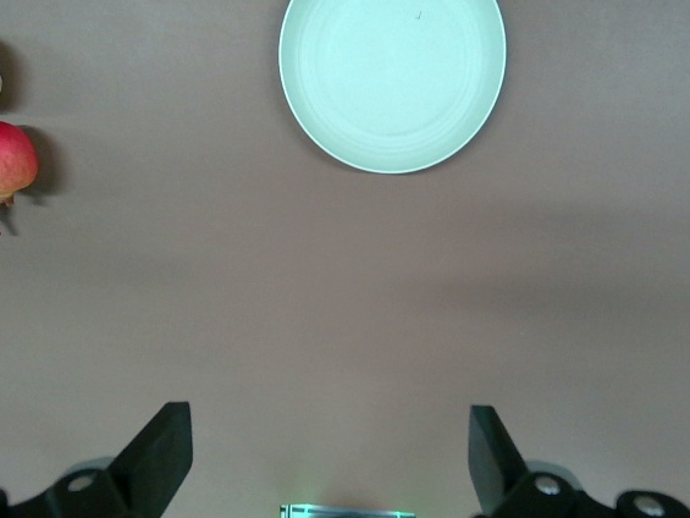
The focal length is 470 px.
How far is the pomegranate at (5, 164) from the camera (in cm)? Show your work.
Real size ≈ 7.9 cm
Edges: (5, 122), (5, 198)
Apparent size = 198 − 122 = 76 px
Depth = focal length × real size ÷ apparent size = 470 × 7.9 ÷ 76 = 48.9 cm
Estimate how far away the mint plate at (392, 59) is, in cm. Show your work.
Real size ≈ 22.9 cm
Edges: (279, 61), (506, 61)
Apparent size = 506 − 279 = 227 px
Depth = focal length × real size ÷ apparent size = 470 × 22.9 ÷ 227 = 47.4 cm
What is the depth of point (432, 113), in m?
0.502
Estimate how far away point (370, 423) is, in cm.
62.9
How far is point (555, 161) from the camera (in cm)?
51.8
